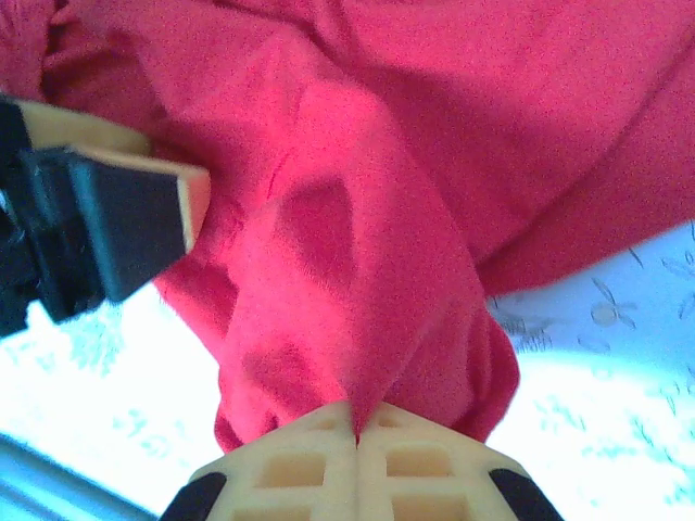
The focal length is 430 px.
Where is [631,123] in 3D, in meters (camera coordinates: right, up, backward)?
(0.106, 0.052, -0.159)

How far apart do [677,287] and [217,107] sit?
0.21 m

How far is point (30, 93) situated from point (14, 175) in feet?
0.49

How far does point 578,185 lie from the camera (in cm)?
16.6

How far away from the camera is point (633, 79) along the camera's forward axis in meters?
0.16

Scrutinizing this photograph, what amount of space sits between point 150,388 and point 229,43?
18.7cm

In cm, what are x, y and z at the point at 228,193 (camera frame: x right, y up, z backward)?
(-6.1, 3.3, -21.2)

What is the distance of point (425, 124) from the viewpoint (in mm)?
184

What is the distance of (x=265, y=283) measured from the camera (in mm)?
114

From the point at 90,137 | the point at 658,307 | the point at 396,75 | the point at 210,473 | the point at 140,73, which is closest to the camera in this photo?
the point at 210,473

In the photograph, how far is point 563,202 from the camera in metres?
0.17

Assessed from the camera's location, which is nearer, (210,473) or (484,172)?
(210,473)

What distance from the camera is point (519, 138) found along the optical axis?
0.566 ft

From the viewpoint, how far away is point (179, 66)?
0.20 m

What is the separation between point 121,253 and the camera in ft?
0.53

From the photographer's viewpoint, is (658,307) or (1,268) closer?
(1,268)

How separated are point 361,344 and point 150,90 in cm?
21.6

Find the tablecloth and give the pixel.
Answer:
[608, 357]
